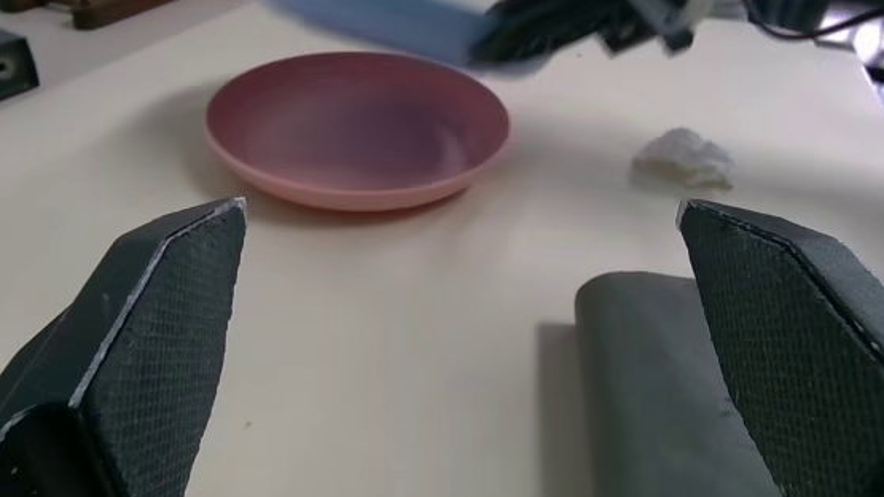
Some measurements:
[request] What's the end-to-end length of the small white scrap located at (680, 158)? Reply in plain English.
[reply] Based on the photo, the length of the small white scrap located at (680, 158) is estimated at 2.1 inches.
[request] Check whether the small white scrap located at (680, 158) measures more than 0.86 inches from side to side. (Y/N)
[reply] Y
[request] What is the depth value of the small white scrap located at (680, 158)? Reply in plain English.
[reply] In this image, the depth of the small white scrap located at (680, 158) is roughly 15.2 inches.
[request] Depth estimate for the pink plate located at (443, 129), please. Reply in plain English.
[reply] The pink plate located at (443, 129) is at a depth of 16.5 inches.
